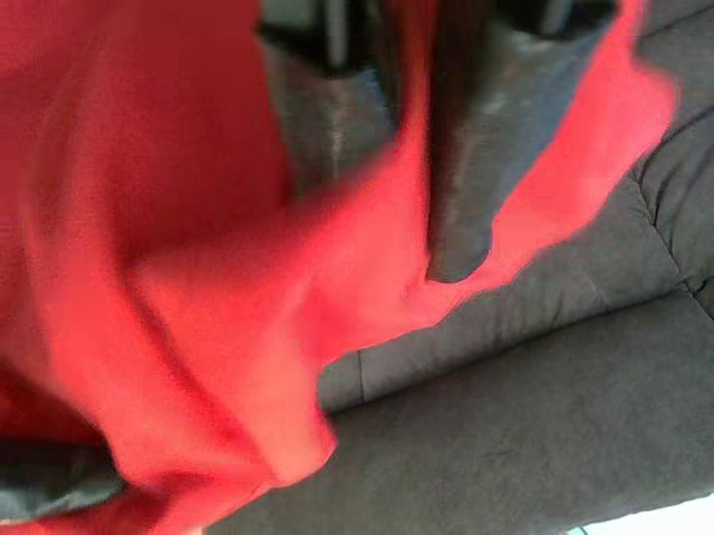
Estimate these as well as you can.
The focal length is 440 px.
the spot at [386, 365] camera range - 56.9 centimetres.
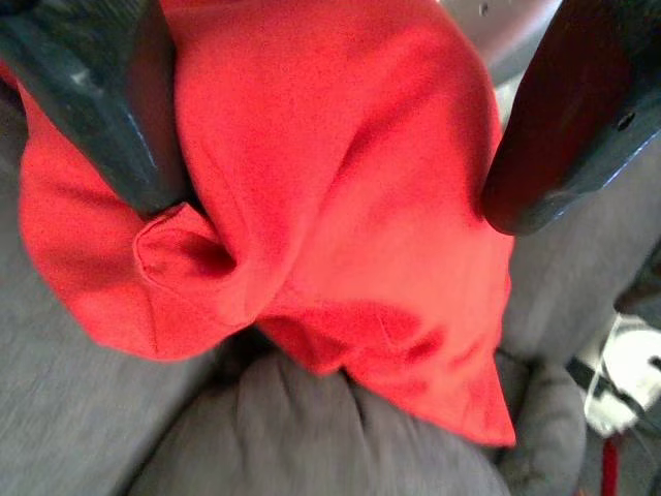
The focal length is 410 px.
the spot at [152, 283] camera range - 8.5 centimetres.
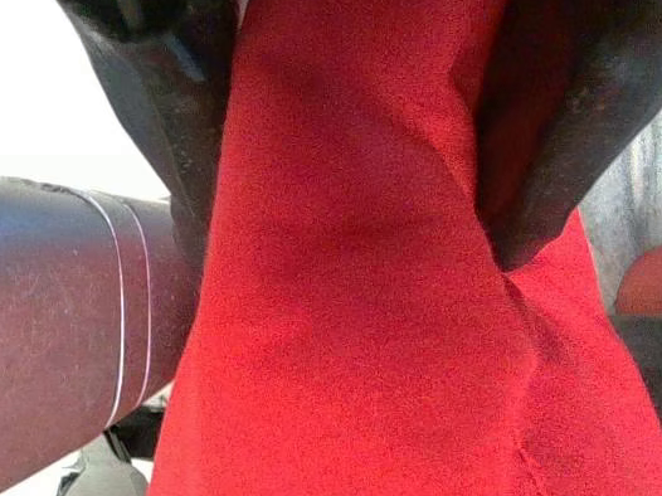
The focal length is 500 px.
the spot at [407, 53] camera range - 6.5 centimetres.
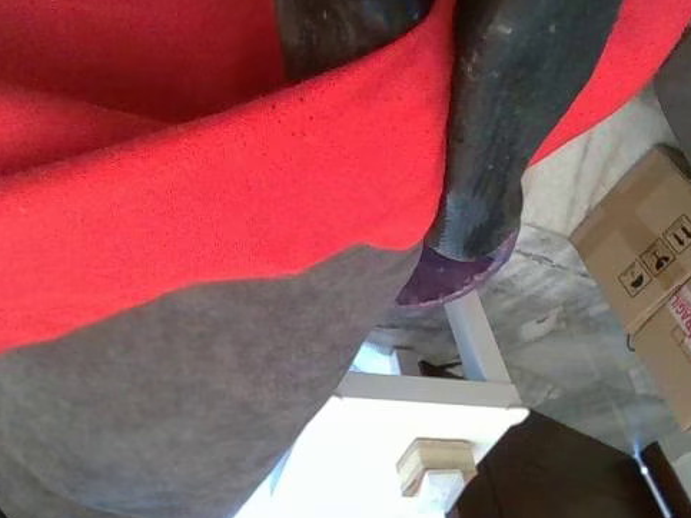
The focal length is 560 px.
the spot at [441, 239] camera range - 8.2 centimetres.
